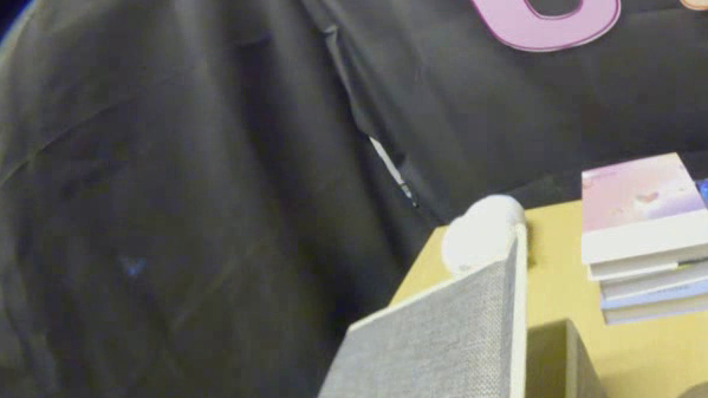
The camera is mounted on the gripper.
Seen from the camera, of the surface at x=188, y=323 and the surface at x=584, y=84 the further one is the surface at x=584, y=84.
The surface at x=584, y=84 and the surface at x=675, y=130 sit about 22.8 centimetres from each other.
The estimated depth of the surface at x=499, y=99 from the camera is 78.3 centimetres.
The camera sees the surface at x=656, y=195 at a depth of 39.8 centimetres.
